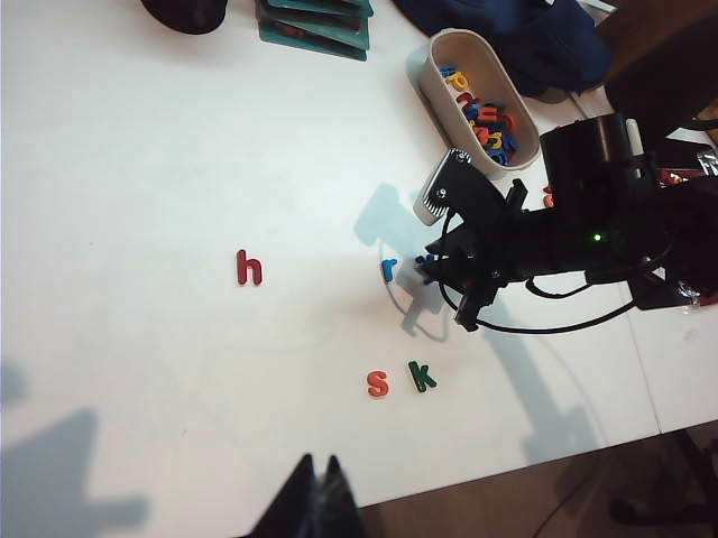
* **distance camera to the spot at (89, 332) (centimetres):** 38.9
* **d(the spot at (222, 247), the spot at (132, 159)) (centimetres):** 10.6
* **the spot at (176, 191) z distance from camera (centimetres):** 45.5
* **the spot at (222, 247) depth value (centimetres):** 45.7
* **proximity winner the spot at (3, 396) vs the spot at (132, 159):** spot at (3, 396)
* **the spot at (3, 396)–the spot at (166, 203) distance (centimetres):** 18.9
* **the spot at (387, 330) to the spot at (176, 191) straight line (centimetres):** 23.7
